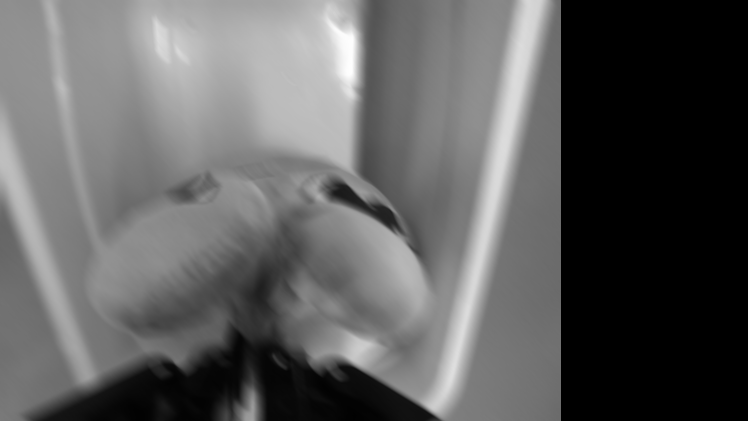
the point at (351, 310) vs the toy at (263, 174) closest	point at (351, 310)
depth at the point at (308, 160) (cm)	18.5
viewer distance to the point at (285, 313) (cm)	12.8
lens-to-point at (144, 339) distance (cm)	14.7
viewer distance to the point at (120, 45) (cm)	23.9
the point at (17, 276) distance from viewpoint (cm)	34.3
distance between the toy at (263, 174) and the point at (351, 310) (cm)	7.4
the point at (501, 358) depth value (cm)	38.5
